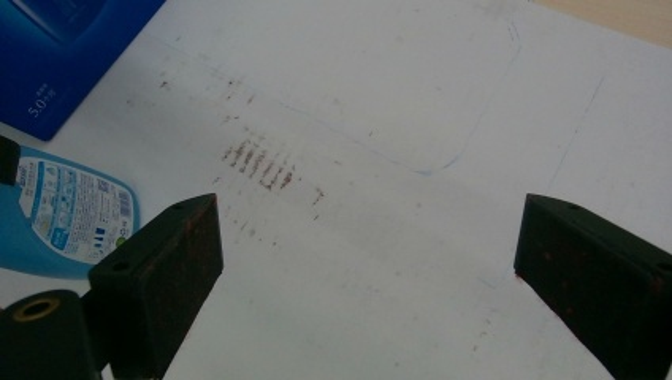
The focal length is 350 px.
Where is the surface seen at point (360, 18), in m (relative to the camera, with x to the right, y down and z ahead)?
(0.032, -0.218, 0.436)

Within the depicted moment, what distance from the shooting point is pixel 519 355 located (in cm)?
30.3

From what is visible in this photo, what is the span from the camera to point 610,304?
6.7cm

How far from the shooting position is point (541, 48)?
0.39 meters

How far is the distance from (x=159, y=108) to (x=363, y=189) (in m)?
0.28

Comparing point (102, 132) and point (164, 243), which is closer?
point (164, 243)

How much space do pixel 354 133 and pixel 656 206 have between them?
0.988 feet

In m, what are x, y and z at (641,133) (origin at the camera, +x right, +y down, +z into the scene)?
(0.310, -0.057, 0.347)

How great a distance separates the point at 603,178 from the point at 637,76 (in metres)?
0.13

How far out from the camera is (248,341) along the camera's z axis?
336 mm

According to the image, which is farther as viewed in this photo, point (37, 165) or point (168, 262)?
point (37, 165)

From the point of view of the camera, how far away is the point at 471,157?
1.188 feet

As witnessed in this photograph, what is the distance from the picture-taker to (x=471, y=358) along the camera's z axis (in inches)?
12.08

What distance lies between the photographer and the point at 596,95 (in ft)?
1.20

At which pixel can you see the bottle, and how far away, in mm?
(67, 214), 296 mm

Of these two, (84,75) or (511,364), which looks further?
(84,75)

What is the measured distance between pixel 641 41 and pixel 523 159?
0.20 m

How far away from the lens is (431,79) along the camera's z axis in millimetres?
395
